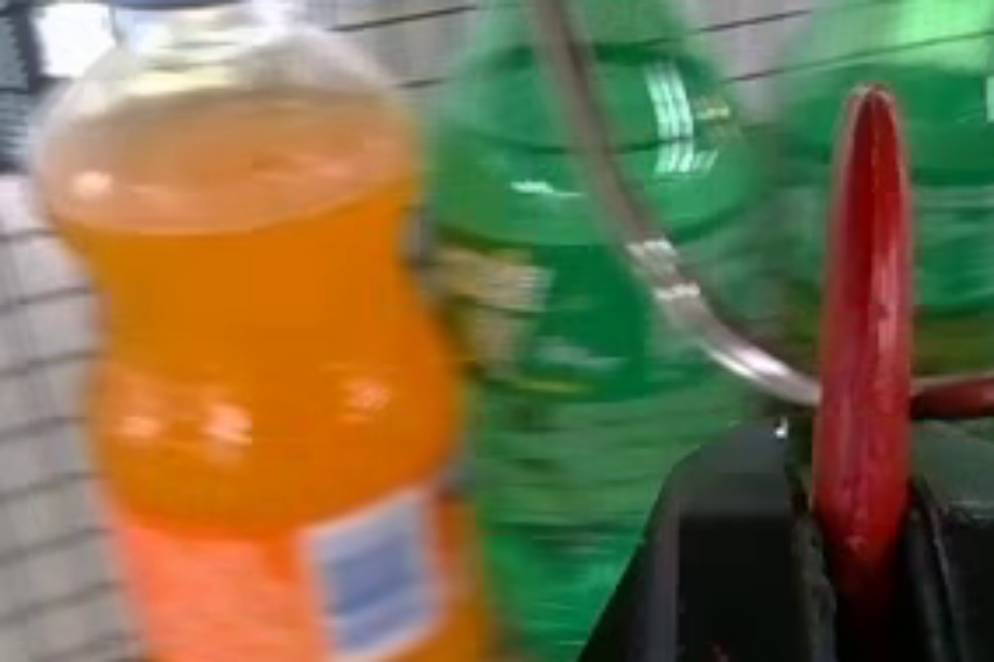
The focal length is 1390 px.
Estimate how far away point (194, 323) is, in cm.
20.7
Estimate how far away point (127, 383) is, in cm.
22.0
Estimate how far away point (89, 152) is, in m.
0.198
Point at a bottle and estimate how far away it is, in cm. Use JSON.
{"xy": [222, 169], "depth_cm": 19.8}
